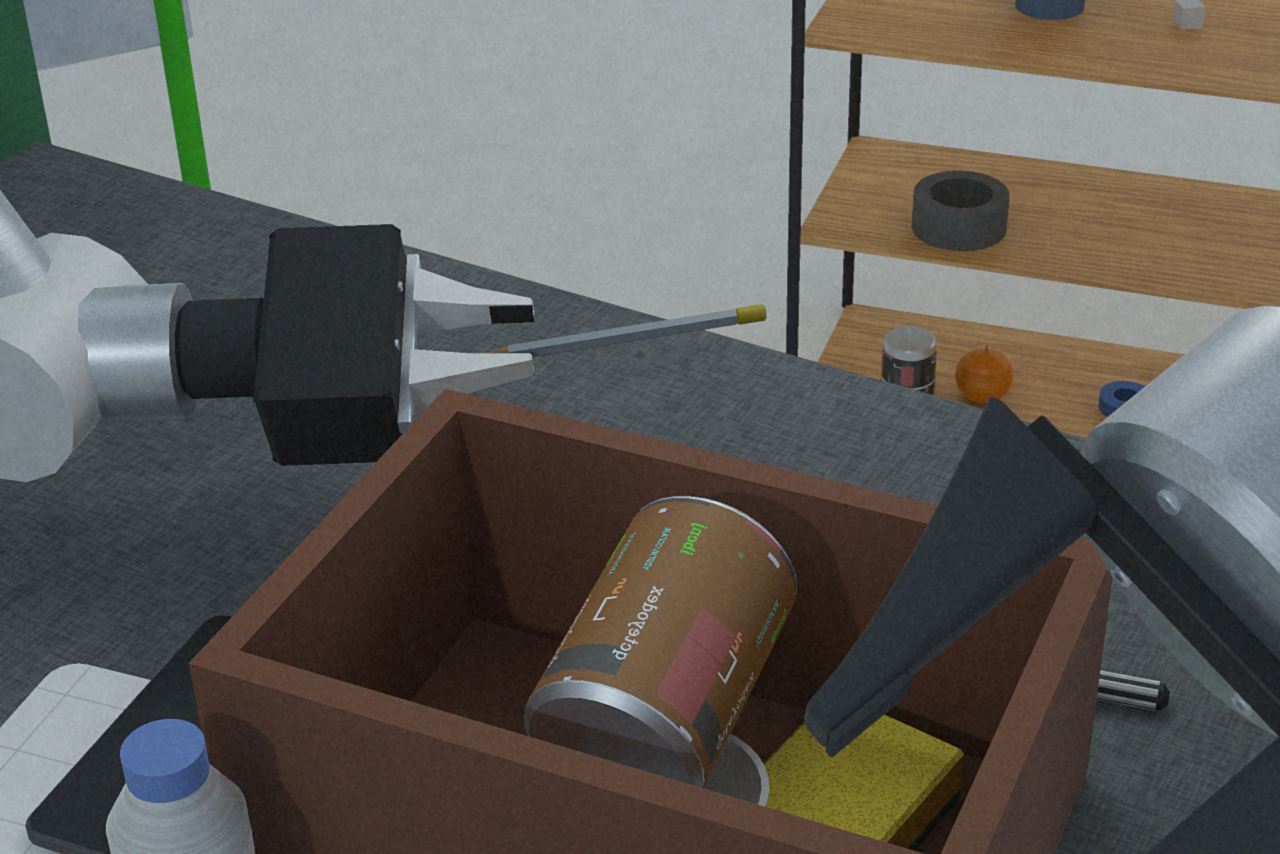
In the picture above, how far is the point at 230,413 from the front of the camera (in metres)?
1.153

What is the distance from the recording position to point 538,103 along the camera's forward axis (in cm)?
350.4

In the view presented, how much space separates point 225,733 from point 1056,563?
32.8cm

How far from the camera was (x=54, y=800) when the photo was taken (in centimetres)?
89.6

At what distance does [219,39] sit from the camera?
3.744 meters

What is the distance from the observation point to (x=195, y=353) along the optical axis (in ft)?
3.259

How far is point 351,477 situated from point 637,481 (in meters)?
0.243

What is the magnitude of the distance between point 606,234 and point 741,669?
2354mm

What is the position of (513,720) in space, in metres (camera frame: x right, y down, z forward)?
(-0.056, 0.129, 0.938)

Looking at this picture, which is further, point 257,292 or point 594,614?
point 257,292

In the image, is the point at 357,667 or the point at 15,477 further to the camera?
the point at 15,477

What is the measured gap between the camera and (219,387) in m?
1.002

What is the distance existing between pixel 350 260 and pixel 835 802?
1.148 feet

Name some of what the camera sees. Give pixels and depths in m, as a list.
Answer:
- can (668, 641): 0.798 m

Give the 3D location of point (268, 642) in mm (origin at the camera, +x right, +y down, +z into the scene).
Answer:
(-143, 83, 820)

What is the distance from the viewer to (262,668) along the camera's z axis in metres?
0.792

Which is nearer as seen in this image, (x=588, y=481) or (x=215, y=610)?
(x=588, y=481)

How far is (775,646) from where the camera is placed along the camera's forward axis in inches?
36.47
